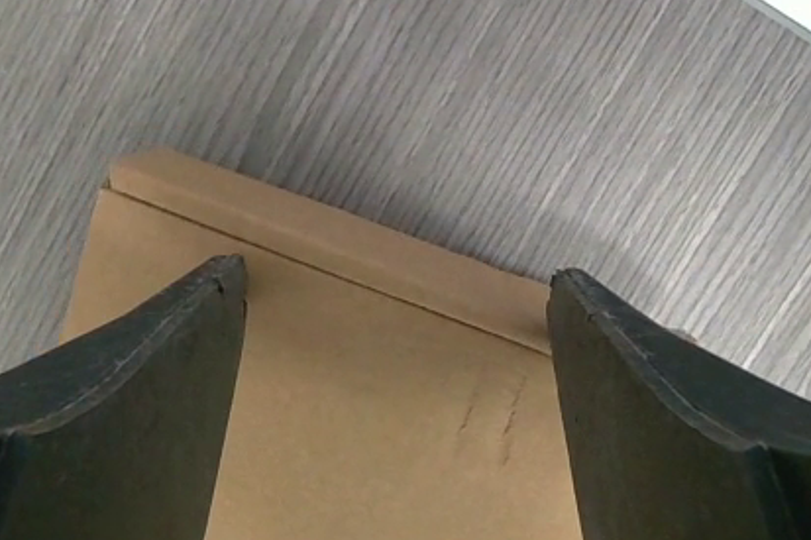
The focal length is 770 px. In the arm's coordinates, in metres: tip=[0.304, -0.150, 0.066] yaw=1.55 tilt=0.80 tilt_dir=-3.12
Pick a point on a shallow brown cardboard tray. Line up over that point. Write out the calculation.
Shallow brown cardboard tray: at (393, 521)
Spot straight below the gripper: (394, 281)
Offset right in the image ≈ 0.000 m
Offset up in the image ≈ -0.051 m
Image right, in the arm's axes = (cos(yaw), sin(yaw)) = (cos(1.55), sin(1.55)) = (0.021, 1.000)
Image up, in the arm's axes = (-sin(yaw), cos(yaw)) = (-1.000, 0.021)
Move = offset right × image right + offset up × image up = 0.000 × (0.021, 1.000) + (-0.051) × (-1.000, 0.021) = (0.051, -0.001) m
Target = tip + move = (0.304, -0.150) + (0.051, -0.001) = (0.355, -0.151) m
Length of the move = √(0.051² + (-0.001)²) = 0.051 m
Lined up before the move (within 0.02 m)? 0.051 ≥ 0.02, so no
